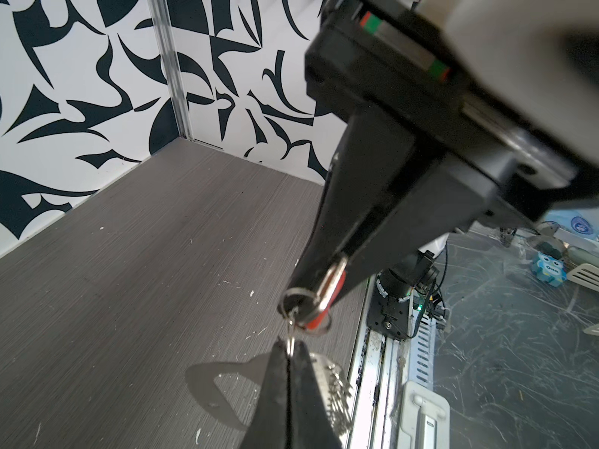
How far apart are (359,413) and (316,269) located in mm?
401

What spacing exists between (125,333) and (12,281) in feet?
0.877

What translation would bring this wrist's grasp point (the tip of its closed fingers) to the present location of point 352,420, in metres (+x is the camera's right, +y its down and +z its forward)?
(0.083, 0.223, 0.291)

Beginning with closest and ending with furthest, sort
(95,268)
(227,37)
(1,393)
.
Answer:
(1,393)
(95,268)
(227,37)

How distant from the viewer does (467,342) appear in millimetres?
479

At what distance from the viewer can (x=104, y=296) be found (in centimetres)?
46.0

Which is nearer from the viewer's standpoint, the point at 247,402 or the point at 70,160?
the point at 247,402

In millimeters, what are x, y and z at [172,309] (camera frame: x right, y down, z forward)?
(-236, 147, 459)

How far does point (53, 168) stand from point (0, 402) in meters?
0.438

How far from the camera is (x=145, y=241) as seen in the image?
55.1 cm

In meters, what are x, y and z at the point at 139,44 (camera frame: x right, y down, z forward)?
(-0.439, -0.460, 0.645)

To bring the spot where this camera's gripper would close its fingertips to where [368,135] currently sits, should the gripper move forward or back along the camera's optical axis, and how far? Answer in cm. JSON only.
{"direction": "back", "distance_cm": 1.9}

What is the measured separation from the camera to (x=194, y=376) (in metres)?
0.393

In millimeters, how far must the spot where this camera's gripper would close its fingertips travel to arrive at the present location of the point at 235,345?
382

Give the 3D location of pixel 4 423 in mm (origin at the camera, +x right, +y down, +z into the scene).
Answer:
(-405, 255, 335)

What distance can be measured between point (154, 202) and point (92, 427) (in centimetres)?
43.8

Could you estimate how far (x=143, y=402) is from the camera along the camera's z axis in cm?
36.8

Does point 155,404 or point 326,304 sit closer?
point 326,304

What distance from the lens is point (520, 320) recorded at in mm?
519

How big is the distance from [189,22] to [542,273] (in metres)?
1.042

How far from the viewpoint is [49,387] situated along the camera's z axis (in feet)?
1.198

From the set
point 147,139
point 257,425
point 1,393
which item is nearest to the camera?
point 257,425

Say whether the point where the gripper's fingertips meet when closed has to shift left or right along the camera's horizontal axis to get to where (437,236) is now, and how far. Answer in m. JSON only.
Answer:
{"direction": "right", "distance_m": 0.048}

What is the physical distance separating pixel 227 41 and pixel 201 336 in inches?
26.79

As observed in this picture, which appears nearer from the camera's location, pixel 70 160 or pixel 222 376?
pixel 222 376

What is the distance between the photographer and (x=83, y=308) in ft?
1.451

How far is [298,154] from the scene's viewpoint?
2.583ft
